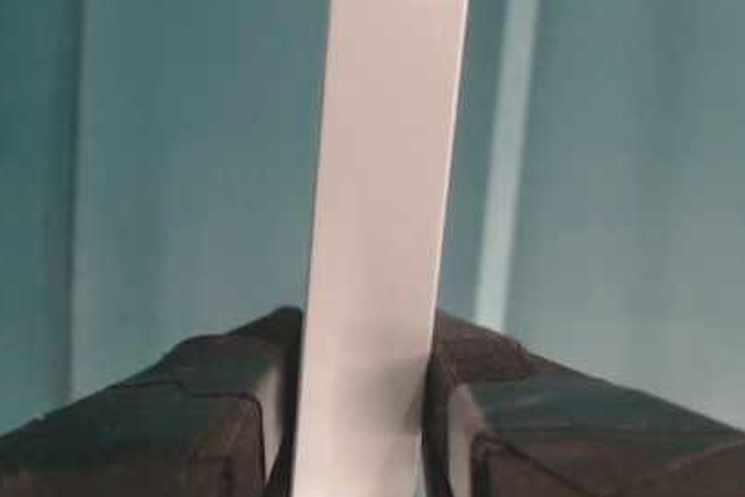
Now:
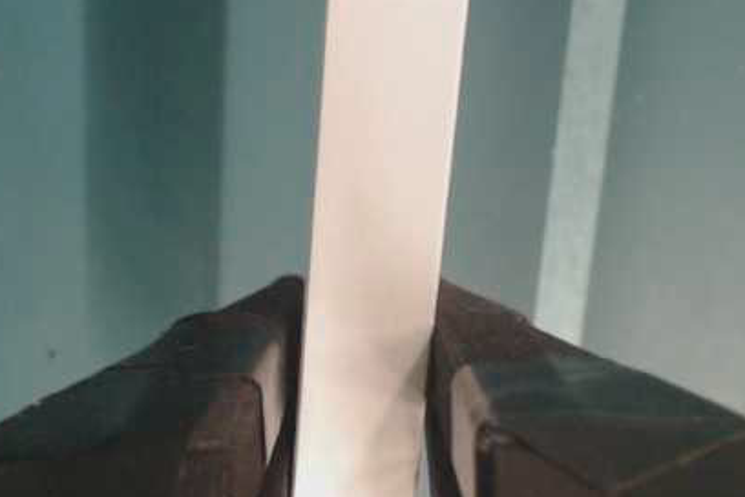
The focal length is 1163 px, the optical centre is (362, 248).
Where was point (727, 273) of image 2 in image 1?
[589, 269]
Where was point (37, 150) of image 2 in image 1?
[226, 202]
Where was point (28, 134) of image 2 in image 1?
[222, 193]
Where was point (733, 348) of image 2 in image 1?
[594, 311]
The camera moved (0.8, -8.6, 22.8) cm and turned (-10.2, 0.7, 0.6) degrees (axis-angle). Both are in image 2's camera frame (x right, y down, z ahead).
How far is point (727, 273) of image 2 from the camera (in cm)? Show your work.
Match in image 1: (589, 269)
Lens distortion: small
With the camera's turn undone = (589, 269) rotated by (10.2, -0.7, -0.6) degrees = (576, 58)
Disparity in y = 58 − 273 = -215 px
Pixels from centre = 58 − 248 = -190 px
Depth = (focal length × move down − pixels from centre × move ahead) / disparity = (1163 × (-8.6) − (-190) × 22.8) / (-215) = (-10001.8 − (-4332)) / (-215) = -5669.8 / (-215) = 26.4 cm
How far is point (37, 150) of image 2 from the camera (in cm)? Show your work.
Match in image 1: (226, 202)
Lens distortion: small
With the camera's turn undone = (226, 202) rotated by (10.2, -0.7, -0.6) degrees = (207, -8)
Disparity in x = 207 − 37 = 170 px
Pixels from centre = 207 − 362 = -155 px
Depth = (focal length × move right − pixels from centre × move ahead) / disparity = (1163 × 0.8 − (-155) × 22.8) / 170 = (930.4 − (-3534)) / 170 = 4464.4 / 170 = 26.3 cm
